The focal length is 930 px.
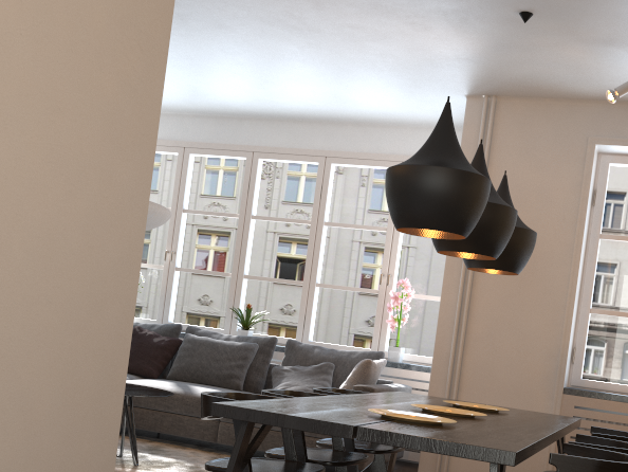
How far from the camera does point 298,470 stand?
3.70 m

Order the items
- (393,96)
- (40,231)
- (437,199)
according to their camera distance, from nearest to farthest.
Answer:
(40,231) < (437,199) < (393,96)

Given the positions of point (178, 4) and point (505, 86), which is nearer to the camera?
point (178, 4)

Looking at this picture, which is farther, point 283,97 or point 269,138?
point 269,138

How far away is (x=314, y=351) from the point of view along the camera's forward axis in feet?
24.0

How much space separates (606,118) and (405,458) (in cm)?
296

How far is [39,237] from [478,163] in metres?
3.11

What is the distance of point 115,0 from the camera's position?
1.59 m

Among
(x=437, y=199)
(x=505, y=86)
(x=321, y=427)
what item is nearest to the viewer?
(x=321, y=427)

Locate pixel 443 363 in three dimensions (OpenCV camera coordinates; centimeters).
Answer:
(93, 91, 661)

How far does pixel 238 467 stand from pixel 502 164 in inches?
154

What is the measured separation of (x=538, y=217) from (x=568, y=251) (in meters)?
0.32

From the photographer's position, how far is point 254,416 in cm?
323

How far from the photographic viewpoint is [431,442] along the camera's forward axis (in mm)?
2993

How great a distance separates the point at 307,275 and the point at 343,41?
260 cm

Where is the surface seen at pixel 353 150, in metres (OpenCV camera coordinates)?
(0.34, -0.72, 8.10)

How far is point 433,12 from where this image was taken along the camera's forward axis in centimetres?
527

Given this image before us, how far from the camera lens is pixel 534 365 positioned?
6.38 meters

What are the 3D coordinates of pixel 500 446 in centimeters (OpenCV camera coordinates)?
(62, 69, 303)

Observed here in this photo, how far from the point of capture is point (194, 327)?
25.6 feet

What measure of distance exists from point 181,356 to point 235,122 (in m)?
2.27

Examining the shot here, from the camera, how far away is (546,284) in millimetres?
6435

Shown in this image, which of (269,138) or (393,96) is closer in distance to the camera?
(393,96)
